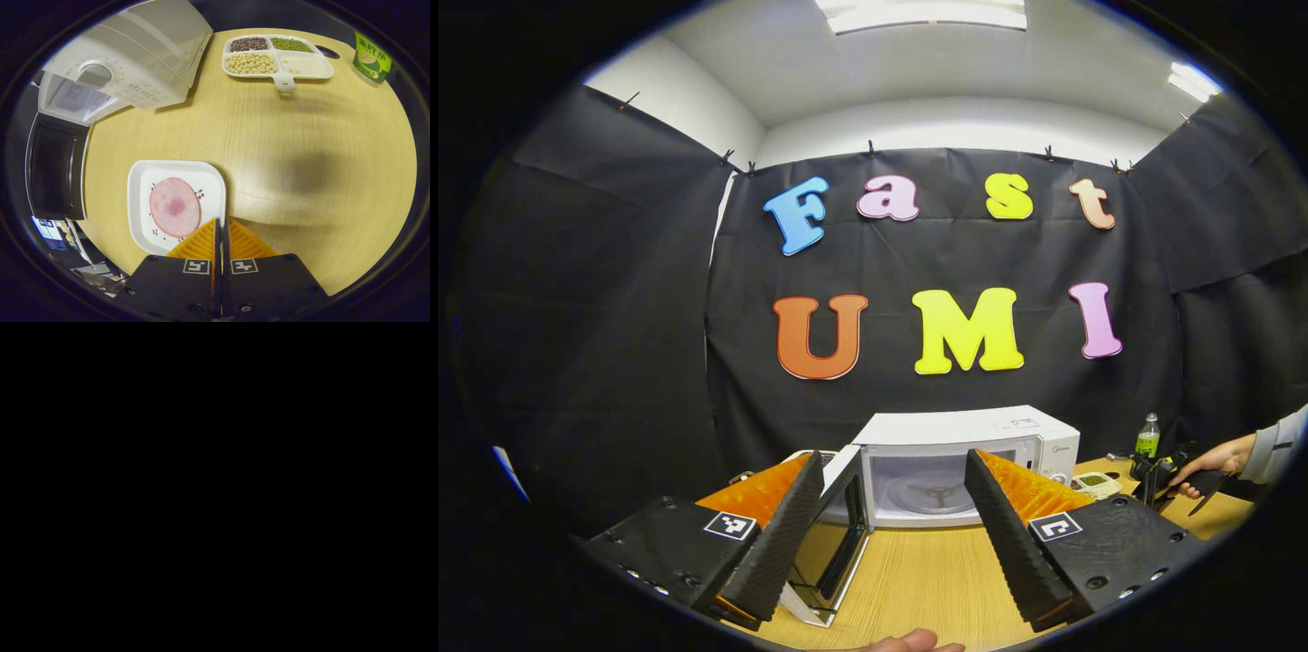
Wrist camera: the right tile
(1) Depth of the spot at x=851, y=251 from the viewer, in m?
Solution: Looks like 0.923m.
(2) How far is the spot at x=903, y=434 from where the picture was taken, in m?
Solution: Somewhere near 0.489m.
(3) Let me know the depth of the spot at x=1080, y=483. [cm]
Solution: Its depth is about 45.5cm.
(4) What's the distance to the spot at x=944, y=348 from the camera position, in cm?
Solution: Its depth is about 83.5cm.
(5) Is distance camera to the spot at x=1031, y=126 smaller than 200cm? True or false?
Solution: True.
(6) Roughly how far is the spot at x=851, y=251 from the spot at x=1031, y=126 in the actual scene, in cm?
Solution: Approximately 120.2cm.
